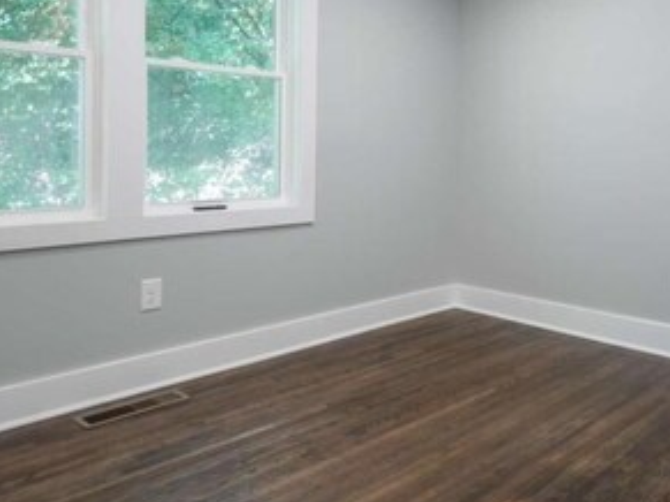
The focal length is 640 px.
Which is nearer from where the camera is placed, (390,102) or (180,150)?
(180,150)

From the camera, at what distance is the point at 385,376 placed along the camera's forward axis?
337 centimetres

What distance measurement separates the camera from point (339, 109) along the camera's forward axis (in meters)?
3.92

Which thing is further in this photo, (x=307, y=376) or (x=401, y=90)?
(x=401, y=90)

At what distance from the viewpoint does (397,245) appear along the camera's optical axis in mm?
4338

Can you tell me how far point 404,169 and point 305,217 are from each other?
0.86 metres

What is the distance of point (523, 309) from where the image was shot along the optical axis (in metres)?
4.22

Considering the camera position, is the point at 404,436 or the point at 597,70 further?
the point at 597,70

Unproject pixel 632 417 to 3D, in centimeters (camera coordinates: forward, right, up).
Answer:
(270, 129, -73)

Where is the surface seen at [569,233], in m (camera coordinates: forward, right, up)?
(3.89, 1.49, 0.10)

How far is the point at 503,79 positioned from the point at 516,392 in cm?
217

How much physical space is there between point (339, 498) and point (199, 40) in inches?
90.3

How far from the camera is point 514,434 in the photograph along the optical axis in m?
2.64

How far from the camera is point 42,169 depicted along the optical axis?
3102mm

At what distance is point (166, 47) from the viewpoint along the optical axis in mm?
3297

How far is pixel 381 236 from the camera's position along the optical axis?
4.24 metres

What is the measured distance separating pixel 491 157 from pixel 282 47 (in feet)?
5.24

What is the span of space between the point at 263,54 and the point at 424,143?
4.27 feet

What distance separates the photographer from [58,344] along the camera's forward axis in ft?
10.4

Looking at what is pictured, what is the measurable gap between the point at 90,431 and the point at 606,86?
3.09 m

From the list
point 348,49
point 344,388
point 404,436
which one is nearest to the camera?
point 404,436

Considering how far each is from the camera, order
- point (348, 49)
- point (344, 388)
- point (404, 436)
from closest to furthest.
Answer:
point (404, 436), point (344, 388), point (348, 49)

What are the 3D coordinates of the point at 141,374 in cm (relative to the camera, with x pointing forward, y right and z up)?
(338, -83, -54)
